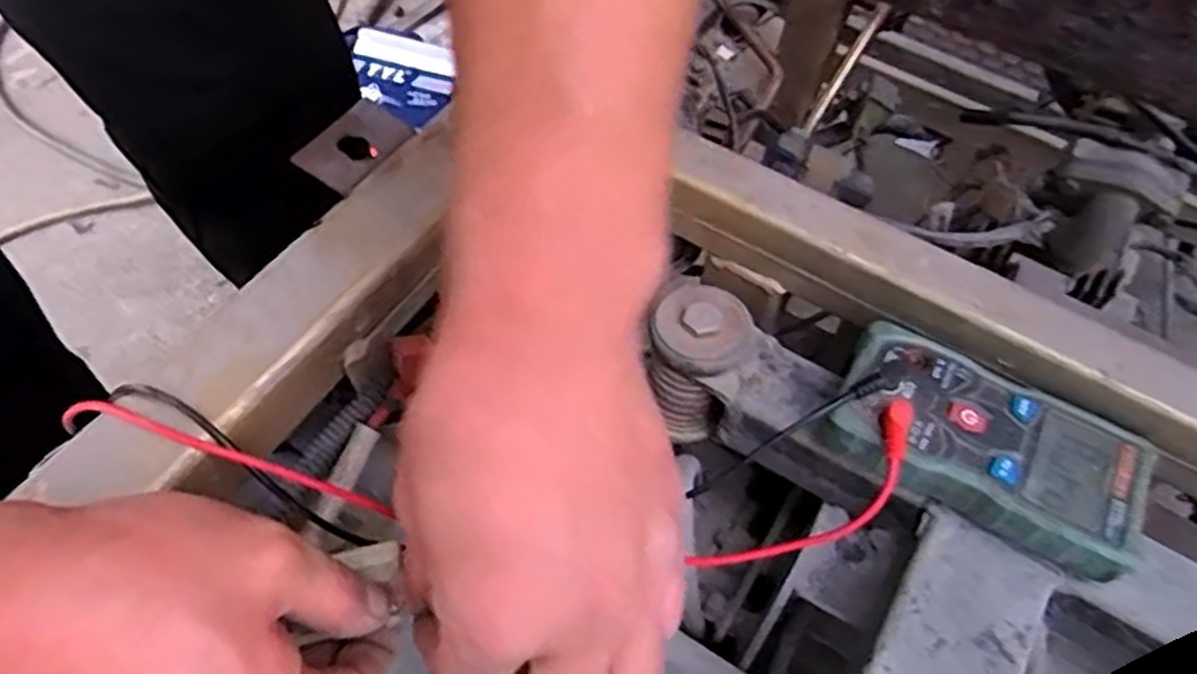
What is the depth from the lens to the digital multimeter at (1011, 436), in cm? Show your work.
Edges: (845, 381), (1143, 522)
Physical size across the view ~ 12.4 cm
Size in pixels = sqrt((1143 - 845)**2 + (522 - 381)**2) = 330 px
Focal length ~ 830 px
Depth = focal length * physical size / size in pixels = 830 * 12.4 / 330 = 31.2 cm
